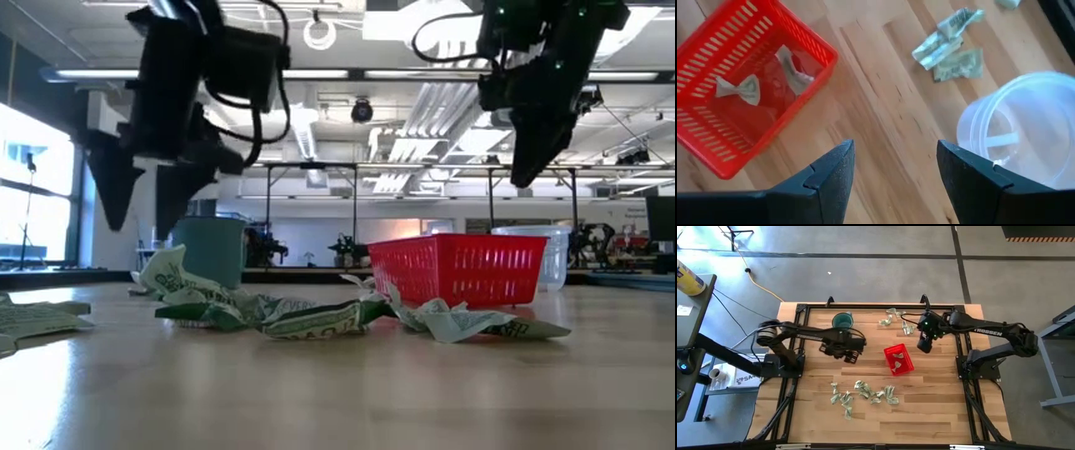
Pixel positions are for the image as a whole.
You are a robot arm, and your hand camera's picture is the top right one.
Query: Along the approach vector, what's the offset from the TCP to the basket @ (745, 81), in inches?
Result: 4.8
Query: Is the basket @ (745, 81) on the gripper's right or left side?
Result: left
